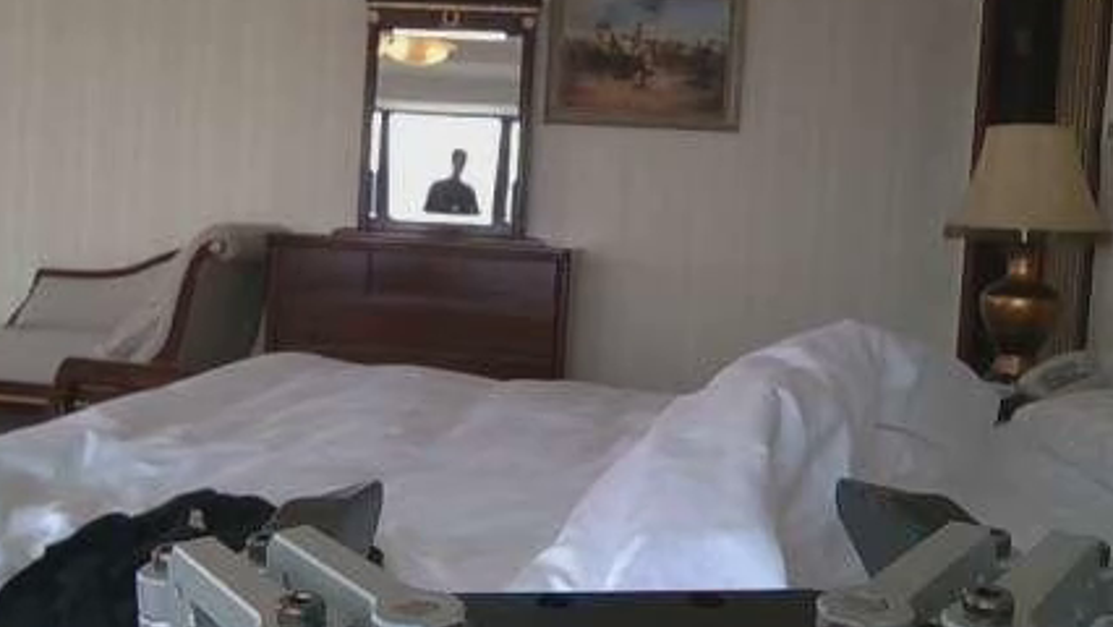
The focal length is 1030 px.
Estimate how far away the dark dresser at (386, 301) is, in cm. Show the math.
Real span ~ 111.6 cm
Opposite edges: (267, 295), (564, 312)
Apparent span = sqrt((564 - 267)**2 + (312 - 295)**2) = 297 px
Distance = focal length * real span / apparent span = 1030 * 111.6 / 297 = 387.0 cm
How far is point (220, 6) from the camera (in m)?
4.311
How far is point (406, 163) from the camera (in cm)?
423.3
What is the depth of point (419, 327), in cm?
381.0
